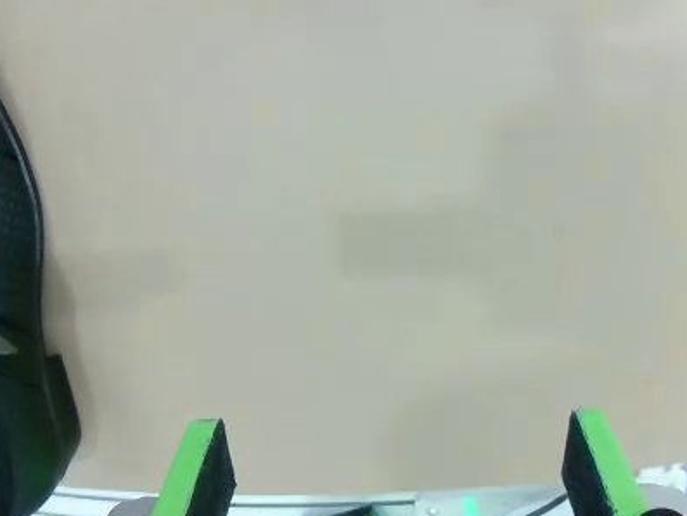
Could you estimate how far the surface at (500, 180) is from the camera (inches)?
11.1
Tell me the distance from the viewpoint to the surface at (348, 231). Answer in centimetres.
29.8
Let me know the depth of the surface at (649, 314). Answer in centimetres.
29.7
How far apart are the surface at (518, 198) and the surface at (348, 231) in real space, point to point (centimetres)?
8.2
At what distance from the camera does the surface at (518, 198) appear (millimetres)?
285
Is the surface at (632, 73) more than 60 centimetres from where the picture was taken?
No
